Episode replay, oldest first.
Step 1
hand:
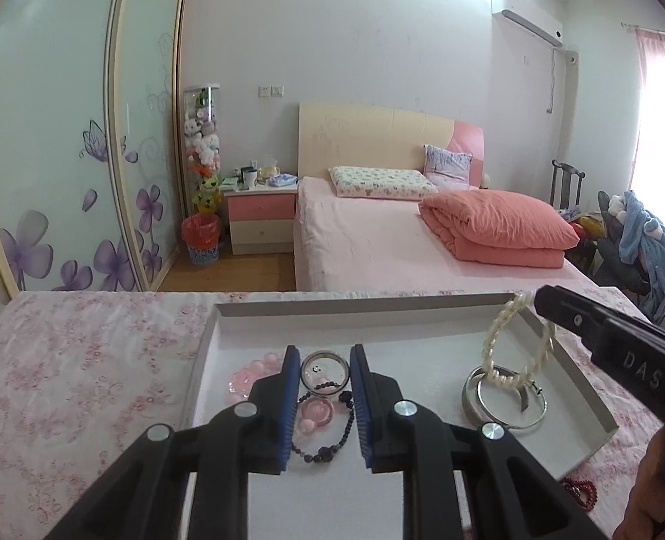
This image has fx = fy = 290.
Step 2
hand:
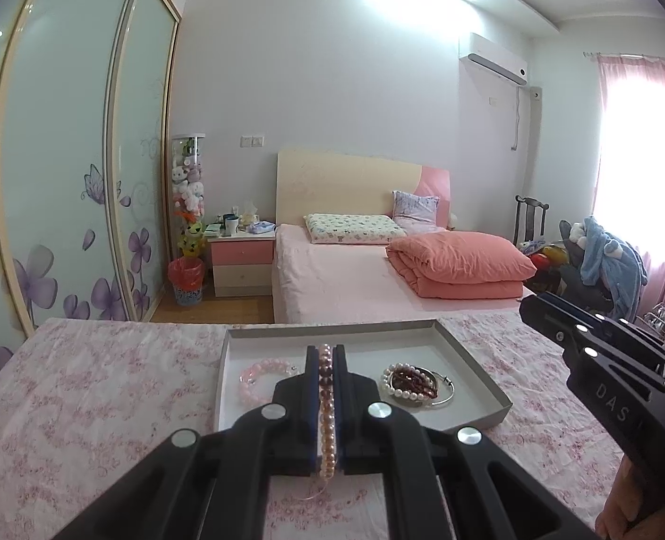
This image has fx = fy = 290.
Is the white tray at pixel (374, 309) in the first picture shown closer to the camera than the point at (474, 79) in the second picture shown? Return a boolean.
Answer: true
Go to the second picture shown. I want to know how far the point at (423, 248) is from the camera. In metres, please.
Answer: roughly 1.31 m
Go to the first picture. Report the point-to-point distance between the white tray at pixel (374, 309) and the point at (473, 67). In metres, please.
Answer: roughly 2.51 m
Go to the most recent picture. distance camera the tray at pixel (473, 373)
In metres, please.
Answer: roughly 0.35 m
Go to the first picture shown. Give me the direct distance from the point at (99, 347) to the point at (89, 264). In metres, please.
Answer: roughly 1.03 m
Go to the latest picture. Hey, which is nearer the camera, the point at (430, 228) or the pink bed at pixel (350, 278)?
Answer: the pink bed at pixel (350, 278)
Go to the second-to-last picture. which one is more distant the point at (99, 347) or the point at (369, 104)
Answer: the point at (369, 104)
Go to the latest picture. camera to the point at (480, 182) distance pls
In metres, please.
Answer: roughly 2.52 m
